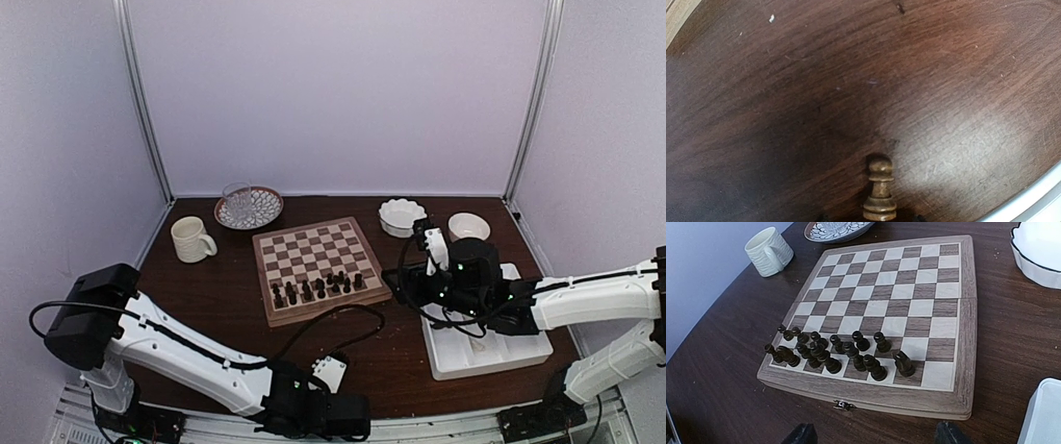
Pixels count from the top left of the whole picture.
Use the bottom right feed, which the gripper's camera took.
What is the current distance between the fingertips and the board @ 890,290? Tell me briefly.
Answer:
26.0 centimeters in a straight line.
